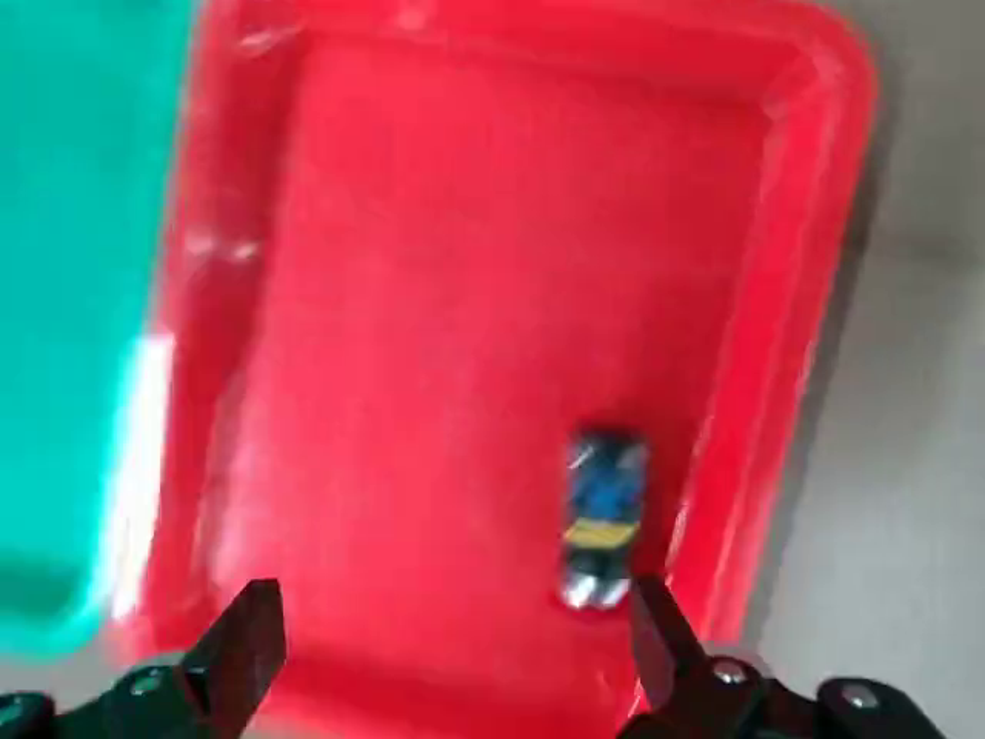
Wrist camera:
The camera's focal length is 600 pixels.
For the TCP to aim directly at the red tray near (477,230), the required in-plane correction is 0.1 centimeters to the right and 10.4 centimeters up.
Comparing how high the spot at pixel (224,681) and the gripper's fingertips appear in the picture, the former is lower.
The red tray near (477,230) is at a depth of 26.2 centimeters.
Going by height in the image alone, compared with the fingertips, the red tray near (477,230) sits higher.
